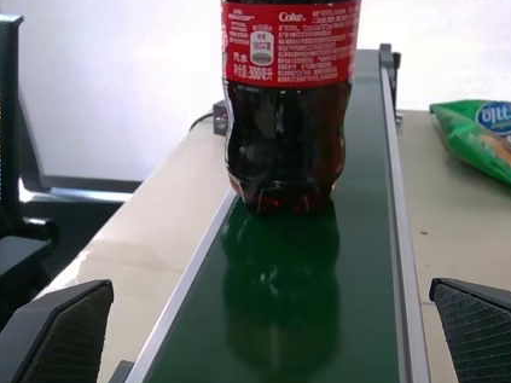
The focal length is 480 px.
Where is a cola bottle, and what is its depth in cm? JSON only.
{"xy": [290, 9], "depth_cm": 19.2}
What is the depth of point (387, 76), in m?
0.466
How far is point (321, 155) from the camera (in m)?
0.223
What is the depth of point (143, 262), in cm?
34.6
